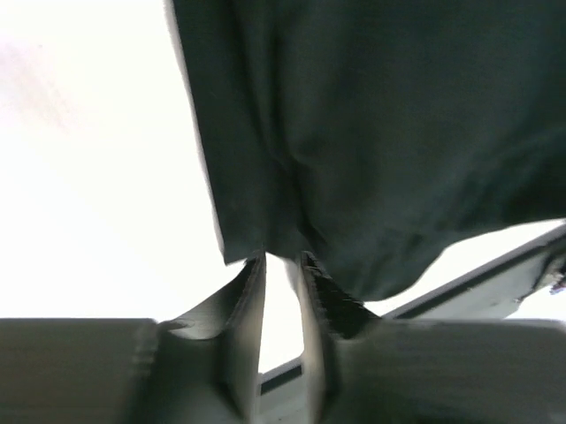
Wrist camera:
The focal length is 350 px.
[request] The gripper tips — how far from the dark fabric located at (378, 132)?
[reply] about 72 mm
